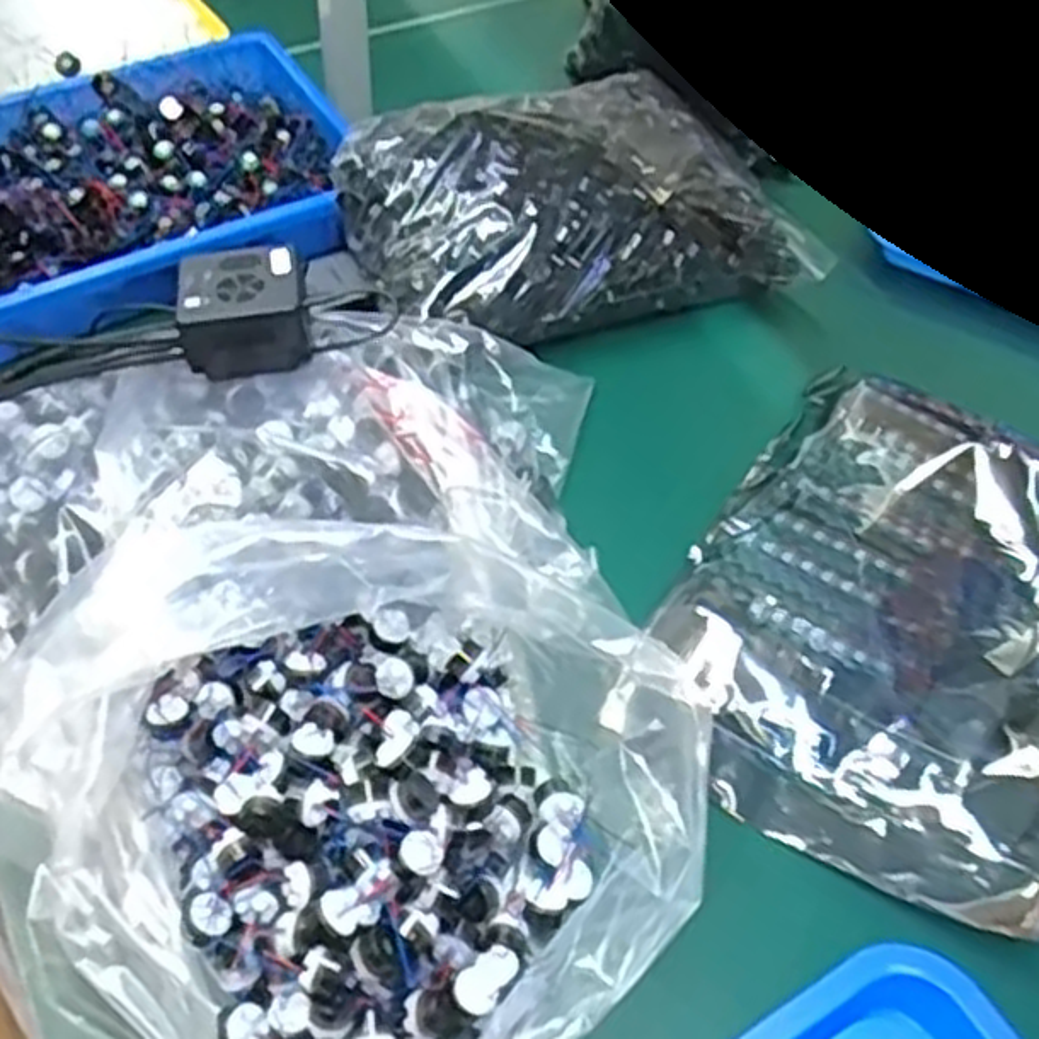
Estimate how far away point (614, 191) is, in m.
0.804
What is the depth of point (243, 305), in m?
0.678
